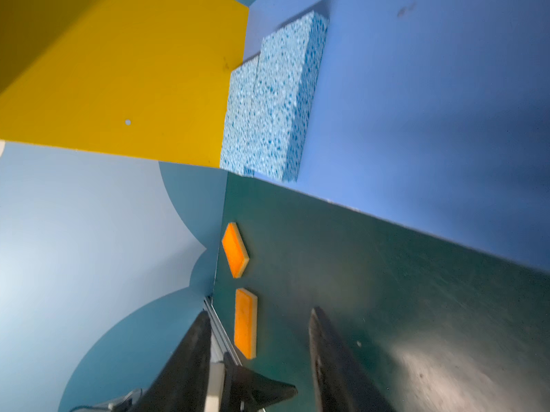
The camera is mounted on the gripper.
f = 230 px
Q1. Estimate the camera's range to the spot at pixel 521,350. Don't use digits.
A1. Twenty centimetres

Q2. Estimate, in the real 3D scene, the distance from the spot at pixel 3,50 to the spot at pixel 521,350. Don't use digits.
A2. Forty-nine centimetres

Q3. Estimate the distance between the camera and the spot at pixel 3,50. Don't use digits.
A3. Eighteen centimetres

